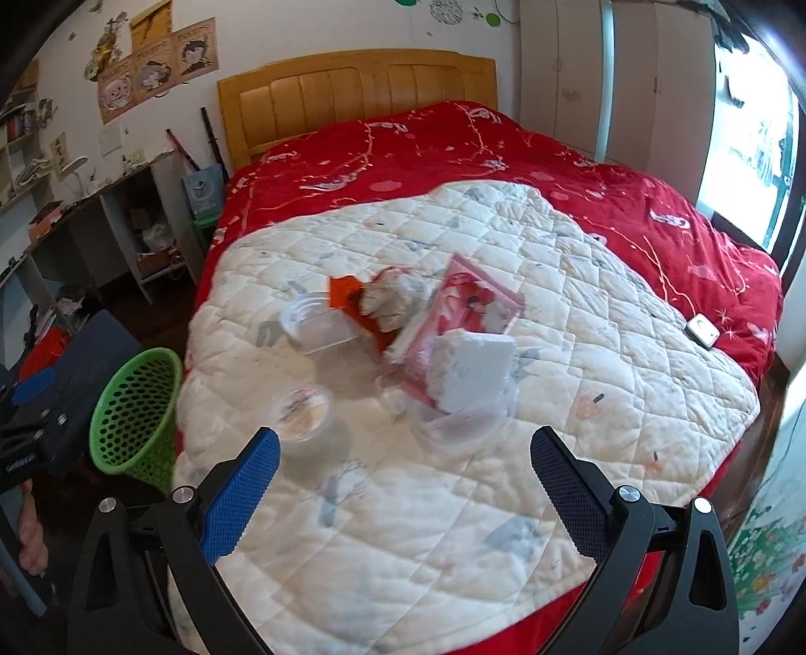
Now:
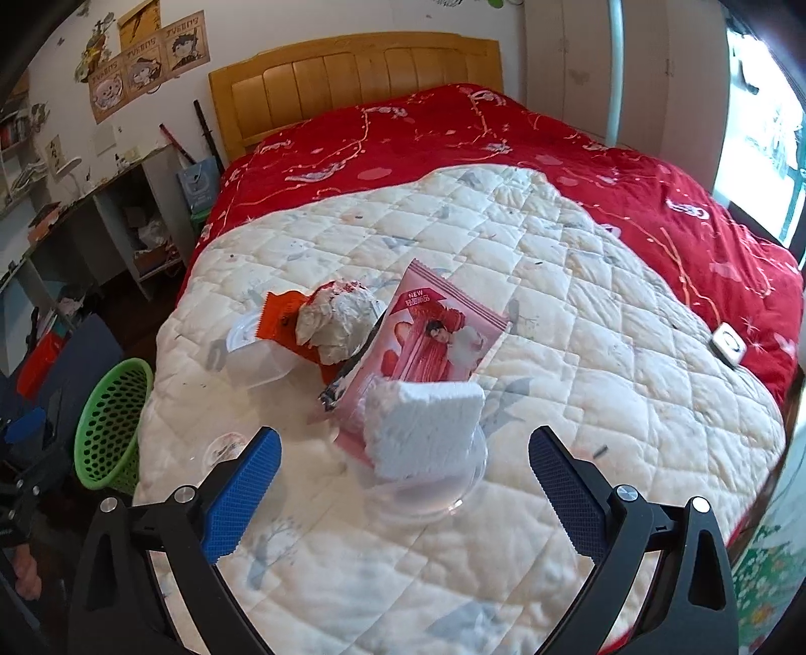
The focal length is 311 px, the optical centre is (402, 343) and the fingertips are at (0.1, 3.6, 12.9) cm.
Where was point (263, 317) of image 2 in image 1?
[331, 292]
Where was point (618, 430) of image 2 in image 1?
[611, 383]
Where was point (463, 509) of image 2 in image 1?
[501, 439]
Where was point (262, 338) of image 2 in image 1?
[334, 307]
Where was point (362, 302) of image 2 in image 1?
[417, 282]
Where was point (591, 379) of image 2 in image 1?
[586, 349]
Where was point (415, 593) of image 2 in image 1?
[471, 512]
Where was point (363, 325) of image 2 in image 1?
[418, 299]
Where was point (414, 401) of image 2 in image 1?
[474, 341]
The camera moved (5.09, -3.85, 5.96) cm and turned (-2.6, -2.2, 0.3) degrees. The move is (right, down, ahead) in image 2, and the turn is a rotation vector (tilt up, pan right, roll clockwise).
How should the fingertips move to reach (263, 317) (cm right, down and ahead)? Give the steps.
In image 1: (331, 292)
Lens distortion: too large to triangulate
Depth by eye ≈ 22.1 cm
Right of the camera ≈ -10.7 cm
Down from the camera ≈ -2.0 cm
From the fingertips = (right, down, depth) − fingertips = (-10.7, -2.0, 22.1) − (0.1, 3.6, 12.9) = (-10.8, -5.6, 9.2) cm
Between the fingers? no
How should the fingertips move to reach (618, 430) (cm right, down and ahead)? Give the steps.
In image 1: (611, 383)
Lens distortion: too large to triangulate
Depth by eye ≈ 18.8 cm
Right of the camera ≈ 16.5 cm
Down from the camera ≈ 6.7 cm
From the fingertips = (right, down, depth) − fingertips = (16.5, 6.7, 18.8) − (0.1, 3.6, 12.9) = (16.4, 3.1, 5.9) cm
Between the fingers? no
